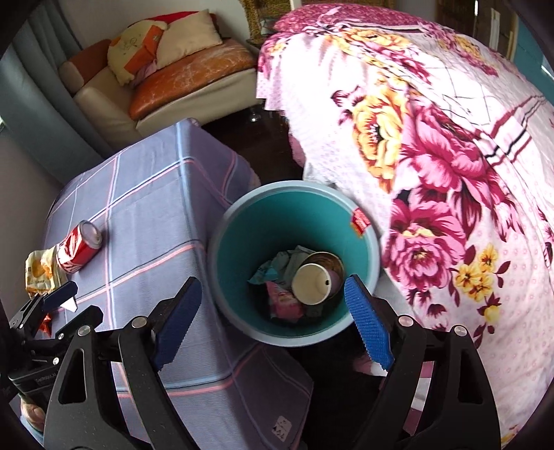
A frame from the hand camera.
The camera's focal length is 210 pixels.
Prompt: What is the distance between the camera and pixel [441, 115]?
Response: ~17 centimetres.

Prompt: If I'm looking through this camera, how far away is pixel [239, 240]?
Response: ~35 centimetres.

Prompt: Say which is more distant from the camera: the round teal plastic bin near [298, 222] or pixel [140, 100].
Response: Pixel [140, 100].

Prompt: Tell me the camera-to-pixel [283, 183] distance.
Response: ~33 centimetres.

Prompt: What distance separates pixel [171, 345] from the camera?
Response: ~7 centimetres.

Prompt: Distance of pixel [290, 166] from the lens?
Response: ~97 centimetres.

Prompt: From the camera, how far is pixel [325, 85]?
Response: ~27 centimetres.

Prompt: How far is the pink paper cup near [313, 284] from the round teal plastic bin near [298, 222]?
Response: ~12 centimetres.

